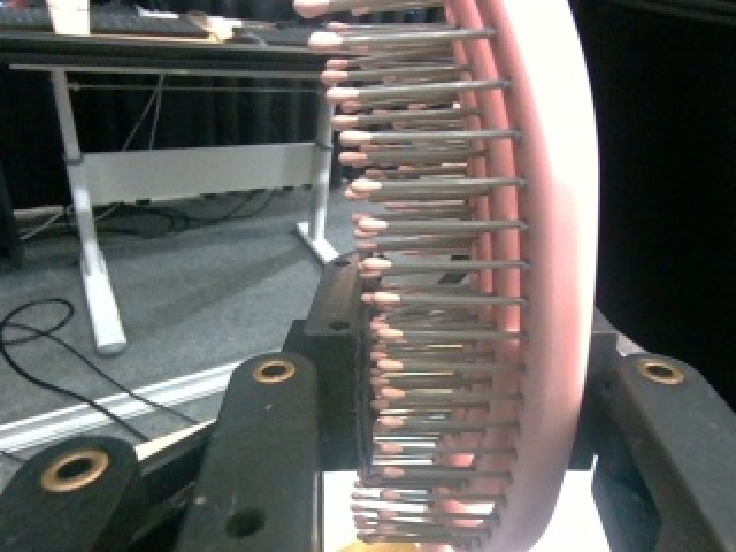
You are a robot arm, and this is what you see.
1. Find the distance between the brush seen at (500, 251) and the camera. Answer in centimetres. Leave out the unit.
7.6
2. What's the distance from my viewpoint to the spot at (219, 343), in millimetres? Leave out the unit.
1404
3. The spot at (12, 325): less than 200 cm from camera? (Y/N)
Y
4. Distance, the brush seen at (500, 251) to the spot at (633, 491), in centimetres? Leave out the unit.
3.9
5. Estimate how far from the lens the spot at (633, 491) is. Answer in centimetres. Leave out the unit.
6.9
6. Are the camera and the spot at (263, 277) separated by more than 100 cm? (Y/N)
Y
